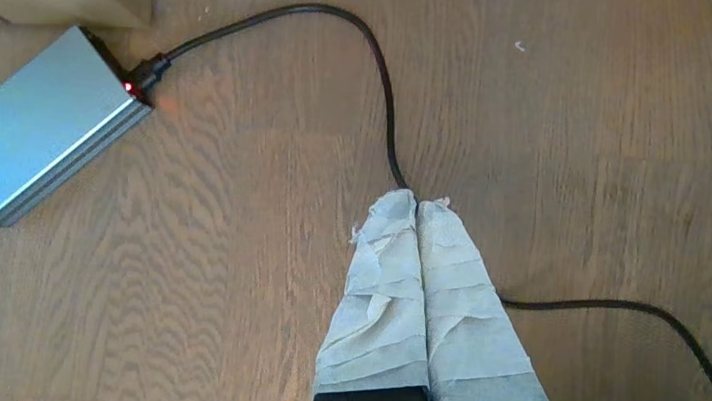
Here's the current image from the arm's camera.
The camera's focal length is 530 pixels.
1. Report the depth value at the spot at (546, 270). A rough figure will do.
61 cm
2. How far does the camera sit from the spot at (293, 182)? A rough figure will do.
62 cm
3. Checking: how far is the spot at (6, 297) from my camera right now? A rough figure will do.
62 cm
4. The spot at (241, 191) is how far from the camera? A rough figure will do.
62 cm
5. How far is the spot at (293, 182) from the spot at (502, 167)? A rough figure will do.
24 cm
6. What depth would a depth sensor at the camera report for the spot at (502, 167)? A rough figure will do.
61 cm
